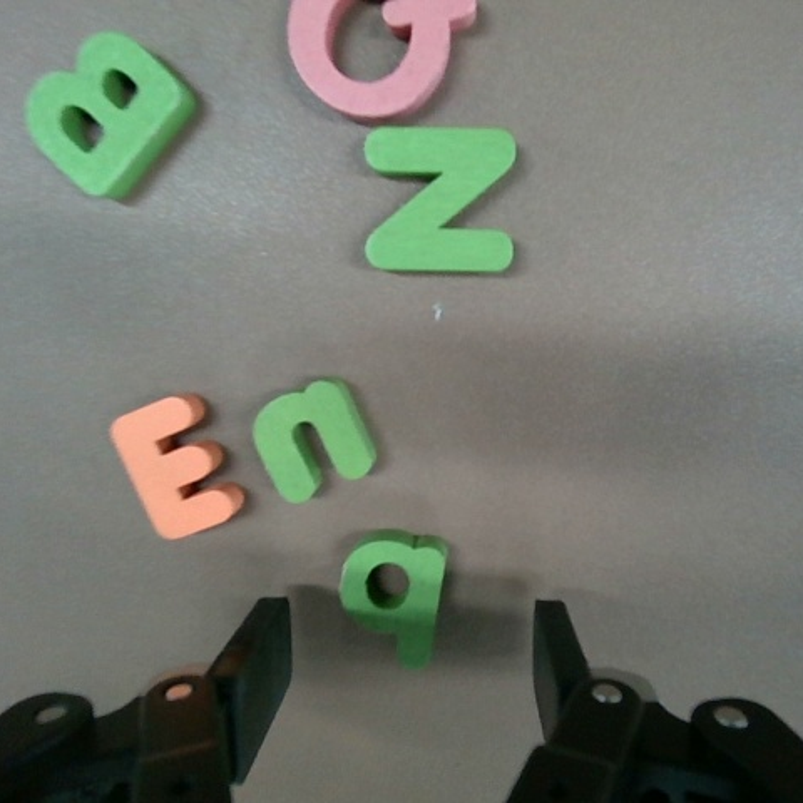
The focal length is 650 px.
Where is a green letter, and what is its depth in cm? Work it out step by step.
Pixel: (469, 159)
Edge pixels: (437, 270), (441, 129)
Size in the image = sqrt((441 - 437)^2 + (270 - 129)^2) = 141 px
True size ≈ 2.9 cm
Depth = focal length * true size / size in the image = 650 * 2.9 / 141 = 13.4 cm
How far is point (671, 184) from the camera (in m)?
0.14
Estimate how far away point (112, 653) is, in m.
0.17
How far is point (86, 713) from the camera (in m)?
0.11
